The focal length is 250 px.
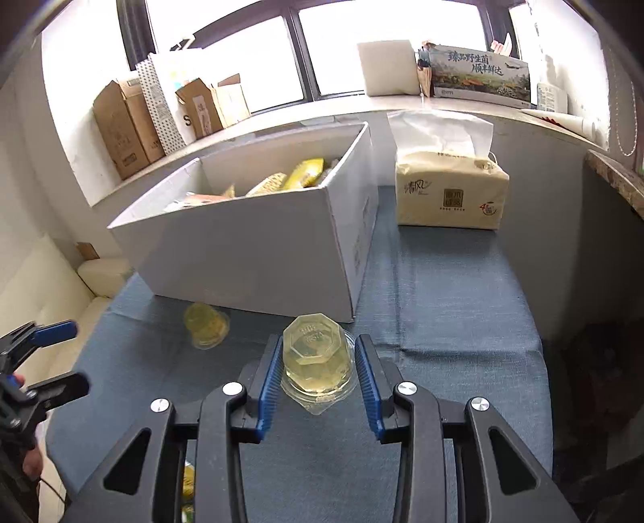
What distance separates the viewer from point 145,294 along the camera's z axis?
30.8cm

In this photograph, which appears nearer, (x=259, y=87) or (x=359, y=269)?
(x=359, y=269)

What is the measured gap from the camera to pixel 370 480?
113 millimetres

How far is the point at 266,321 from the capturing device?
0.227 metres

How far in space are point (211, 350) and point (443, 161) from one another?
0.315 metres

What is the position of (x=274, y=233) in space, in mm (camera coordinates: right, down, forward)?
(-27, -29, 154)

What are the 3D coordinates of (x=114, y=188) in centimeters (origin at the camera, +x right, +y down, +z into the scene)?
(-71.1, -31.7, 60.8)

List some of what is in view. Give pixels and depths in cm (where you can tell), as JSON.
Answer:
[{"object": "clear jelly cup", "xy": [316, 358]}, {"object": "blue-covered tabletop", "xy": [443, 362], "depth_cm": 15.9}]

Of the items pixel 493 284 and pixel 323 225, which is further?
pixel 493 284

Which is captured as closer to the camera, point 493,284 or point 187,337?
point 493,284

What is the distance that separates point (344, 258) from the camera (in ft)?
0.534

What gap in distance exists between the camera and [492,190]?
21.0 centimetres

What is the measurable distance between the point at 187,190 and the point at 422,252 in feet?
1.176

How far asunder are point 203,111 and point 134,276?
2.007ft

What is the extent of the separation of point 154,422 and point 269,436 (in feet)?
0.391

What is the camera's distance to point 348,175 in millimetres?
167

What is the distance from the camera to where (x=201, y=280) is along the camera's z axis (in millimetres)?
226

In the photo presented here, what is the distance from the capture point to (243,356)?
0.203 m
